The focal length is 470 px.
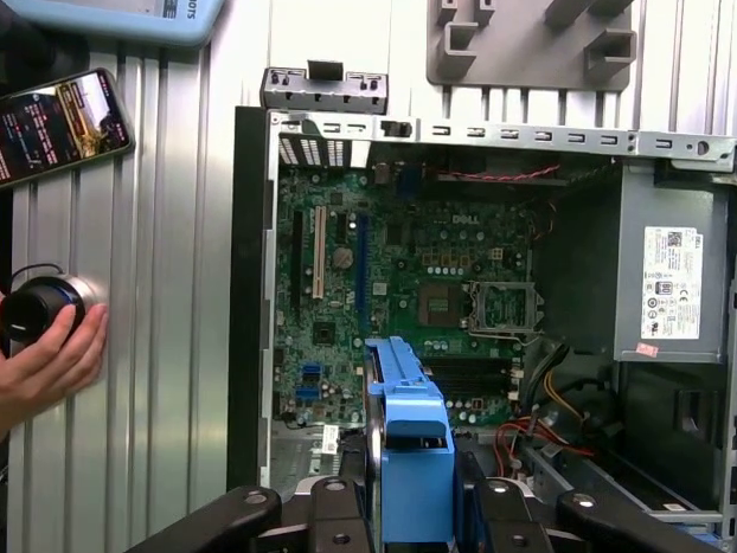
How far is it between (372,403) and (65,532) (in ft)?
1.554

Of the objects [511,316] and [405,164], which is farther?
[511,316]

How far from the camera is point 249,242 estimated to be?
0.291 metres

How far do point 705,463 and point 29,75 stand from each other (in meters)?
0.670

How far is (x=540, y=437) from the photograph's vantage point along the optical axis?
1.392ft

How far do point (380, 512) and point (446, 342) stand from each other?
33.1 centimetres

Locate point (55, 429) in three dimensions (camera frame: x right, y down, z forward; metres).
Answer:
(-0.309, 0.151, 0.457)

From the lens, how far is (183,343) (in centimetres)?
46.2

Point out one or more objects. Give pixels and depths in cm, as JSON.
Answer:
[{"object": "phone", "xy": [58, 123], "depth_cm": 44.2}, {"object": "motherboard", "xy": [396, 290], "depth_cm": 45.3}, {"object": "disk", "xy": [410, 465], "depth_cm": 13.4}]

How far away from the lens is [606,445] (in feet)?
1.503

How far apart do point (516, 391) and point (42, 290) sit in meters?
0.445

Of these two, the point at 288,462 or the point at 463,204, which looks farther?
the point at 463,204

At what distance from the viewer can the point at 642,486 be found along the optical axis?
0.370 m

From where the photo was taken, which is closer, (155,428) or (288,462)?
(288,462)

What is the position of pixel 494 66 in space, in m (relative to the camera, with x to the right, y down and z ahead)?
(0.126, -0.210, 0.468)

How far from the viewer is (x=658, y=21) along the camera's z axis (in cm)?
48.2

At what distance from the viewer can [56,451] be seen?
0.457 m

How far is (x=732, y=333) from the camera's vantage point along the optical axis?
1.034 feet
